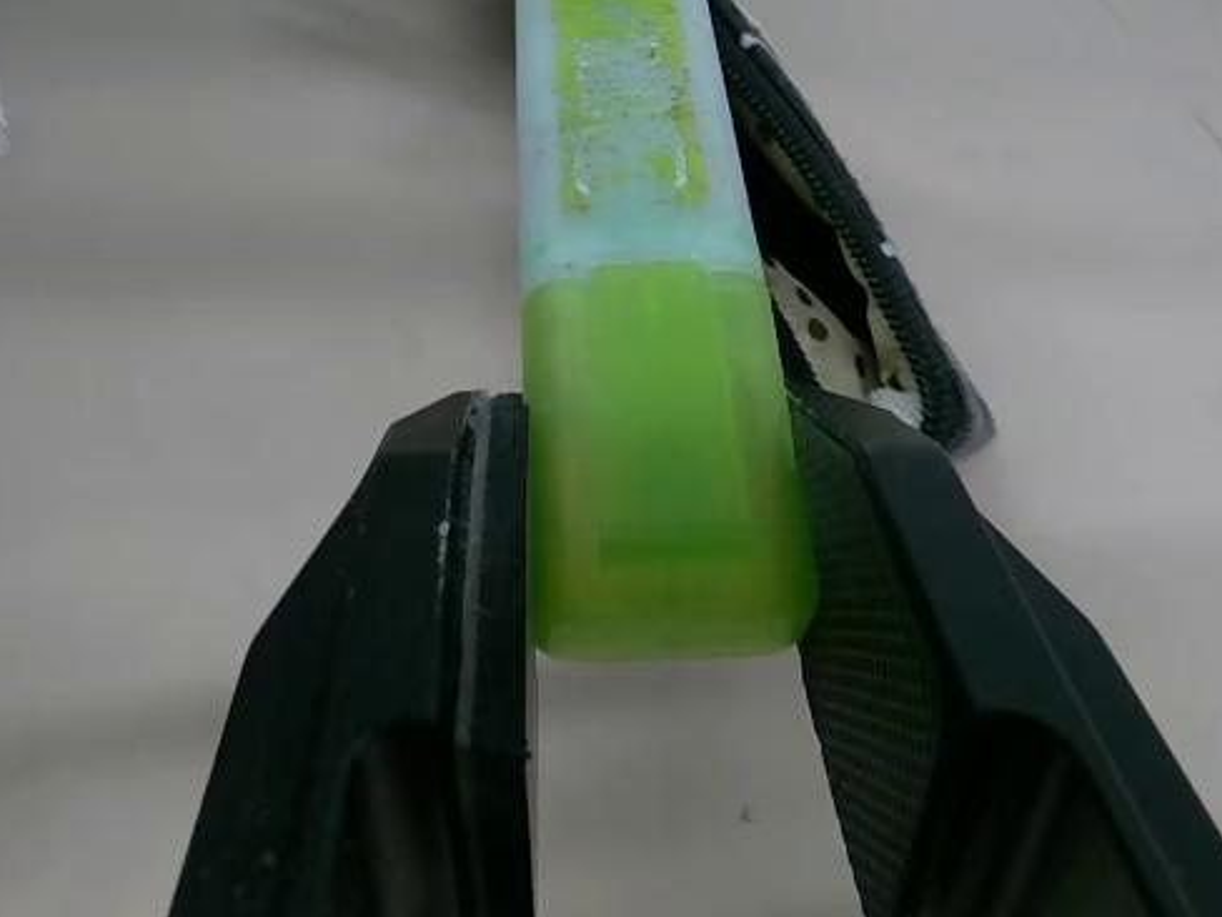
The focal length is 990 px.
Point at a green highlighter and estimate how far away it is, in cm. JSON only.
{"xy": [664, 492], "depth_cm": 8.2}
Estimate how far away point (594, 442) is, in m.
0.086
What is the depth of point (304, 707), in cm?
6.1
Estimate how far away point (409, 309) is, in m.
0.223
